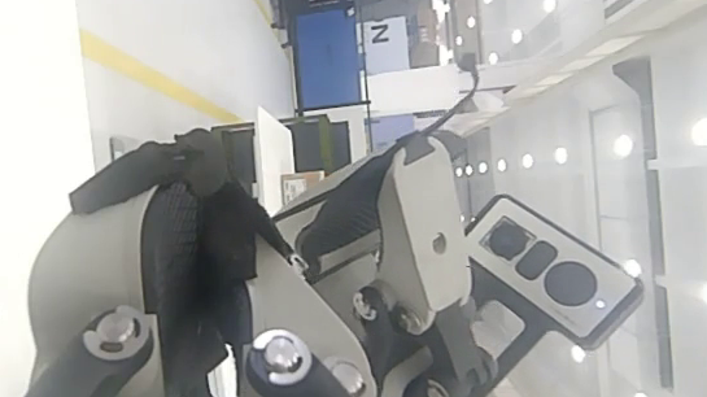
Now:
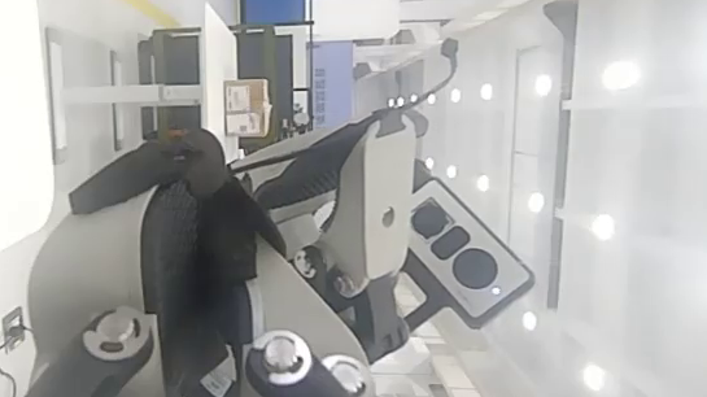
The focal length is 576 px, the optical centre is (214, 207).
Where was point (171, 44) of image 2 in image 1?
[229, 139]
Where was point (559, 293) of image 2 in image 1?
[673, 371]
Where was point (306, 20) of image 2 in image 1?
[363, 99]
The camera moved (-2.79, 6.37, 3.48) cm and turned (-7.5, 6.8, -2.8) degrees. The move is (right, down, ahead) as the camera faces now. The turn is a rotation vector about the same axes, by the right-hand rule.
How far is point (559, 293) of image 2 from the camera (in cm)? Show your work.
Same point in image 1: (673, 371)
Lens distortion: small
With the camera's turn undone = (673, 371) rotated by (7.5, -6.8, 2.8) degrees = (554, 301)
Parallax in y = 301 - 293 = 8 px, too small to triangulate
Depth by eye ≈ 558.7 cm
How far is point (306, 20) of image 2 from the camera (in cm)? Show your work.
Same point in image 1: (363, 99)
Lens distortion: small
With the camera's turn undone = (363, 99) rotated by (7.5, -6.8, 2.8) degrees = (302, 28)
Parallax in y = 28 - 20 = 8 px, too small to triangulate
Depth by eye ≈ 596.4 cm
